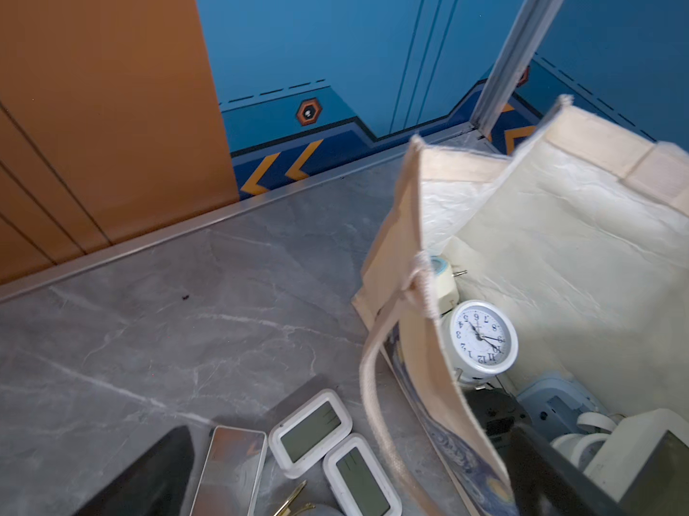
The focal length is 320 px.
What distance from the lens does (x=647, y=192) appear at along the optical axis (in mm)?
257

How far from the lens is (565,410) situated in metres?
0.354

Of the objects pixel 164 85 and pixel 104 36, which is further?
pixel 164 85

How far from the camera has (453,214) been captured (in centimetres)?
28.2

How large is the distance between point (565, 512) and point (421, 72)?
64.0 centimetres

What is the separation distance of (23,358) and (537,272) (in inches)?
24.65

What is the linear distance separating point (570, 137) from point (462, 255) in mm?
208

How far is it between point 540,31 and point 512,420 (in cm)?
65.2

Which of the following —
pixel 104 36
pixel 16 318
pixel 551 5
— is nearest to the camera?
pixel 104 36

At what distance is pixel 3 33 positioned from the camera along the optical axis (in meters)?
0.289

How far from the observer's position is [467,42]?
590 millimetres

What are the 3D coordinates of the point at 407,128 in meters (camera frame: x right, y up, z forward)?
(0.133, 0.257, 0.681)

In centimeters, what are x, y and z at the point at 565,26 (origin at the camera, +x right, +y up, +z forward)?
(40.1, 39.3, 57.6)

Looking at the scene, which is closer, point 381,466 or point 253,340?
point 381,466

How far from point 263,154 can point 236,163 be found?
4.5cm

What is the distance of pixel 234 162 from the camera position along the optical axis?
1.687 ft

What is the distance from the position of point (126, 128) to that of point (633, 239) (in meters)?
0.557

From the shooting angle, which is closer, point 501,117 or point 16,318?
point 16,318

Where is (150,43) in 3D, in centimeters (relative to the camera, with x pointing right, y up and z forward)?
(-20.5, 21.3, 34.8)

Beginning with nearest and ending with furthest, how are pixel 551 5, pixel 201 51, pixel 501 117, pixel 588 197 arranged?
pixel 588 197, pixel 201 51, pixel 551 5, pixel 501 117

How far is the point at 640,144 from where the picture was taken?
0.242m

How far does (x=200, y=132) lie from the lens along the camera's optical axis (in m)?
0.450

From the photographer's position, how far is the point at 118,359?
40.3 centimetres
